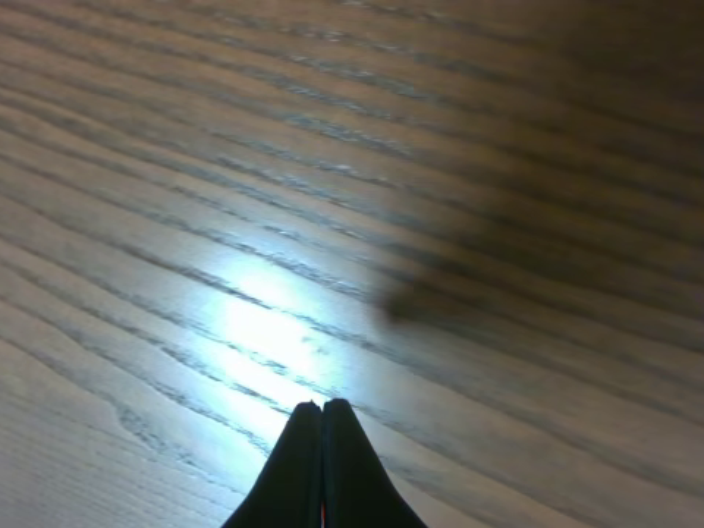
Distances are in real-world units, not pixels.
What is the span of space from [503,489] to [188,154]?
0.11 meters

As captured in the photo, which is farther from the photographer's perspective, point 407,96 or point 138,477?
point 138,477

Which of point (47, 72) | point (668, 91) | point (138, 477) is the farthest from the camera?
point (138, 477)

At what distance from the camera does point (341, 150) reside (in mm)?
103

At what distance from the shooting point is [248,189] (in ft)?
0.36

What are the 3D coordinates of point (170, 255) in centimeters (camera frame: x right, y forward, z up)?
(-4.7, 12.0, 0.2)

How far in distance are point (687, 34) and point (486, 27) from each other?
0.108ft

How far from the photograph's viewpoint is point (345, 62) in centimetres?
9.7

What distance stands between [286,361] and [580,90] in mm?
88

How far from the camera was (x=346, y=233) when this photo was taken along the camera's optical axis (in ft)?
0.36

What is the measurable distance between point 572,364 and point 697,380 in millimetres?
24

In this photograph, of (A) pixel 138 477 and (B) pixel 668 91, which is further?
(A) pixel 138 477

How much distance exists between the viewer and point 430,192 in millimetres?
102

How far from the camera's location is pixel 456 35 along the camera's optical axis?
9.2cm

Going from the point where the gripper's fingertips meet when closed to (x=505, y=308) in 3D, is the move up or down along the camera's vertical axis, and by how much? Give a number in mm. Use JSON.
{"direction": "up", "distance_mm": 25}

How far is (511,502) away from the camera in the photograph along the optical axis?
122 mm

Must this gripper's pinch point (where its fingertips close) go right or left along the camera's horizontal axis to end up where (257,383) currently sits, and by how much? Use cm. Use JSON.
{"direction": "left", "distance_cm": 1.8}

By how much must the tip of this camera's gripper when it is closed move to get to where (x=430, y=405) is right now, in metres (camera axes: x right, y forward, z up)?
(0.027, 0.024, 0.000)

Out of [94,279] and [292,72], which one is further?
[94,279]

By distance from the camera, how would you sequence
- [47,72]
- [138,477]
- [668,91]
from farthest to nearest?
1. [138,477]
2. [47,72]
3. [668,91]

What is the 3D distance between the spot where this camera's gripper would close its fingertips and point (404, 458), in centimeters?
4.0

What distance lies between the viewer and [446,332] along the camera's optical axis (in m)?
0.11

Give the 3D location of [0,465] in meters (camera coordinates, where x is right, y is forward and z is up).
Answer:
(-0.128, 0.163, -0.074)

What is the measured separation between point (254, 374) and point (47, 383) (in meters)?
0.07

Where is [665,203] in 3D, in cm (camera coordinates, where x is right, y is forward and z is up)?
(5.9, 9.4, 1.2)

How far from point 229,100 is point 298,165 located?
0.02 meters

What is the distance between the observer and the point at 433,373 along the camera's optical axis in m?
0.12
